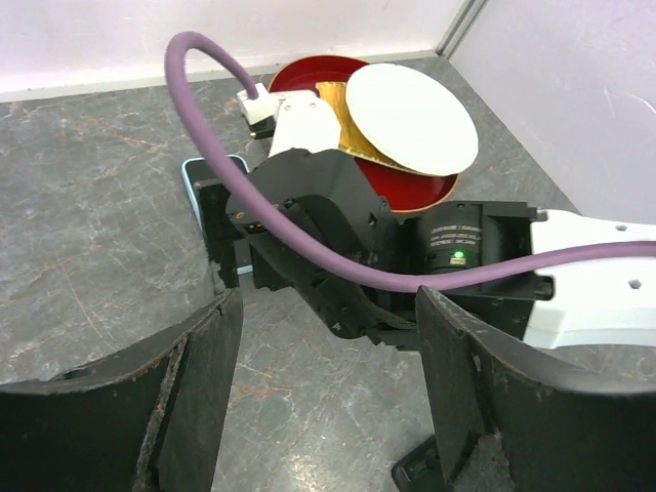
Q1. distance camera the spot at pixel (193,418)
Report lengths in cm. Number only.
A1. 9.7

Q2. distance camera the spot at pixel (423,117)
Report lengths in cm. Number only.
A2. 60.6

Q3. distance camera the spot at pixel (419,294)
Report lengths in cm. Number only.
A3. 14.7

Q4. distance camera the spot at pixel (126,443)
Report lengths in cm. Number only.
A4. 6.6

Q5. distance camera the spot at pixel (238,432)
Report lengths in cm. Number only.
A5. 35.0

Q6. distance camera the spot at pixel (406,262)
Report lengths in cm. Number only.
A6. 23.8

